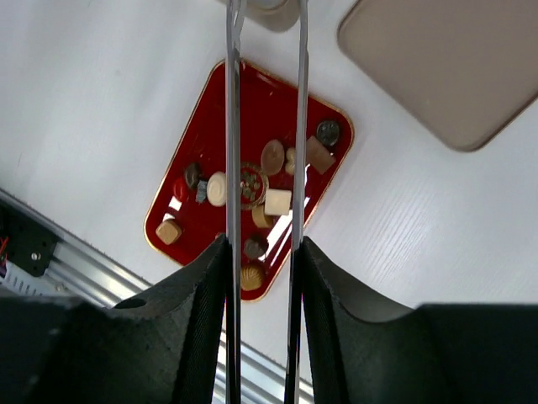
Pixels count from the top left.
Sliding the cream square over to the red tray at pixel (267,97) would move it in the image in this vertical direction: up.
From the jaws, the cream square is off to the right as seen in the photo.
